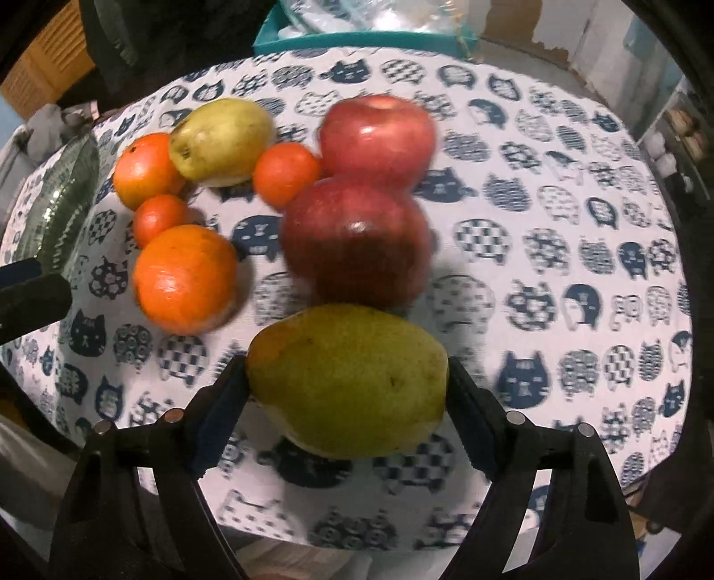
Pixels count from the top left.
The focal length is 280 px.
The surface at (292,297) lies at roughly 16.1 centimetres from the camera.
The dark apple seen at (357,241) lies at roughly 10.5 centimetres from the camera.
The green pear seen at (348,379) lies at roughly 8.4 centimetres from the camera.
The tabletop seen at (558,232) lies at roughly 15.9 centimetres from the camera.
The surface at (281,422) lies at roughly 9.1 centimetres from the camera.
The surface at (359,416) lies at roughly 8.2 centimetres from the camera.
